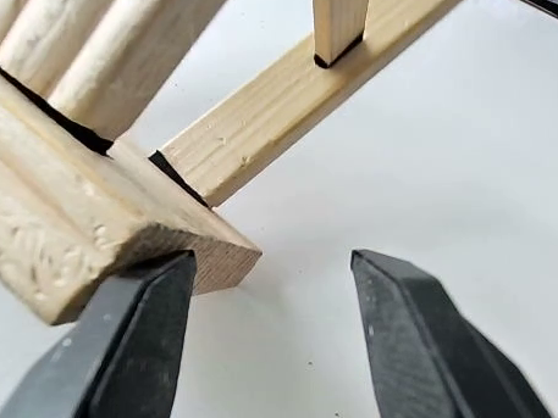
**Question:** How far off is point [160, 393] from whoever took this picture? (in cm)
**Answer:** 6.9

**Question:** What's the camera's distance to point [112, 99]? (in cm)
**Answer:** 8.8

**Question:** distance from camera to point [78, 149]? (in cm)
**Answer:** 8.2

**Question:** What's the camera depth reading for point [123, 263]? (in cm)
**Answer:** 7.2

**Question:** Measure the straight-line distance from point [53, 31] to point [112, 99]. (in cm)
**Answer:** 1.8

